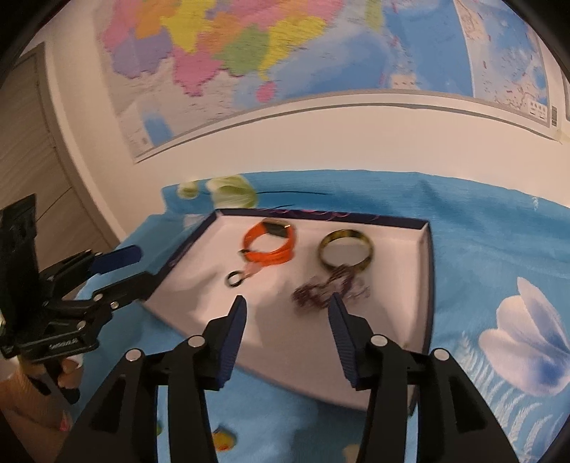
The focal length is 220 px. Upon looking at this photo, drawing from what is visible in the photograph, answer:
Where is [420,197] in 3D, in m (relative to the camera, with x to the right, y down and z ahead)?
(0.173, -0.063, 0.239)

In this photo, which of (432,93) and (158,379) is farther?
(432,93)

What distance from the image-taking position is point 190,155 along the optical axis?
0.408 m

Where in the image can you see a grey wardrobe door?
(24, 143)

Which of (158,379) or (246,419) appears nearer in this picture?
(158,379)

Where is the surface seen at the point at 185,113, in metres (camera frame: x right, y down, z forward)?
(-0.194, -0.256, 0.332)

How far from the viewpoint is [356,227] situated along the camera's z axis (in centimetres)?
24.0

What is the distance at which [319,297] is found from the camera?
179 millimetres

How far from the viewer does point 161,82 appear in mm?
290

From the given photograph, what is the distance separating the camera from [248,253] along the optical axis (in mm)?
248

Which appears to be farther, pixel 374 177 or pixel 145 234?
pixel 145 234

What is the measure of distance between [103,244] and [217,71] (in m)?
1.263

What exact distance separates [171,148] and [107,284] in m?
0.324

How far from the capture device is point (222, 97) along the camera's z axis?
0.283m

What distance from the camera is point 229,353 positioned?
80mm

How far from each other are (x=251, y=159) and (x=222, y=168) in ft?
0.255

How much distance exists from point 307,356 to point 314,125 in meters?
0.276

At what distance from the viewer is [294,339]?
0.578 feet
